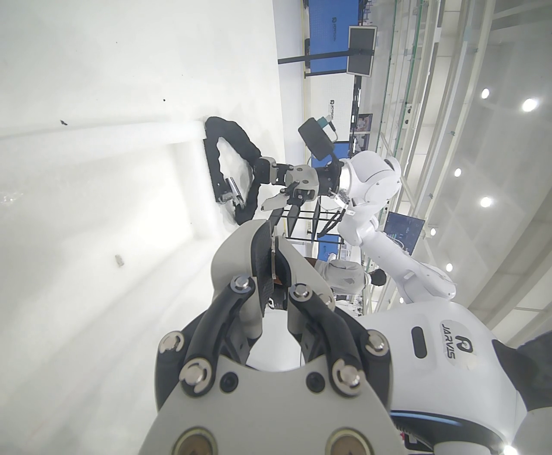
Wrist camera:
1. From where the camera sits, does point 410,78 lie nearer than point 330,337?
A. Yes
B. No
B
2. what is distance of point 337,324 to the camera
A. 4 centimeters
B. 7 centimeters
B
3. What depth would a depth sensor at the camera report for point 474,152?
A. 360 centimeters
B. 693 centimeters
A
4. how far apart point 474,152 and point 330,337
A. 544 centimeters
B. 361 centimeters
A
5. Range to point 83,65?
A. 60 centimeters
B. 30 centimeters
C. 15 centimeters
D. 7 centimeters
C
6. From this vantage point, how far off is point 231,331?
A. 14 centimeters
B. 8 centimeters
B
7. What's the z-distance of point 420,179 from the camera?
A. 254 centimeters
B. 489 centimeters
B
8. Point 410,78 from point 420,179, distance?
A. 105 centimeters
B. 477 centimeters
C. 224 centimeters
C
